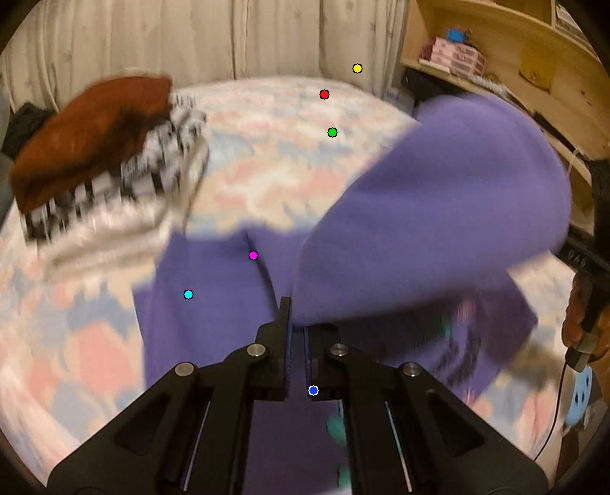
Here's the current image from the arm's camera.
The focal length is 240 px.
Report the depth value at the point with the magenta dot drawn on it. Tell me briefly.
That's 292 millimetres.
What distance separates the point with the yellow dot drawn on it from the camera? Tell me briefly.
Its depth is about 1128 millimetres.
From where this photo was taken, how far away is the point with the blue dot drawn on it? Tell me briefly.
66 millimetres.
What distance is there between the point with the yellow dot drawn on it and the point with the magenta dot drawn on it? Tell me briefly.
The distance is about 1442 millimetres.
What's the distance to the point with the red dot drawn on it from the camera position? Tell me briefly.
Estimated at 892 millimetres.
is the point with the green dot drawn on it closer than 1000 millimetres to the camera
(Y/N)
Y
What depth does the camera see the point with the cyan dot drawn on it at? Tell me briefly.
About 240 millimetres from the camera.
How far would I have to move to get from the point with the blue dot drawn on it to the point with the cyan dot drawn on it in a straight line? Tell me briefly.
Looks like 219 millimetres.
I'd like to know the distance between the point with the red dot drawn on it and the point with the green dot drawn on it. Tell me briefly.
They're about 440 millimetres apart.
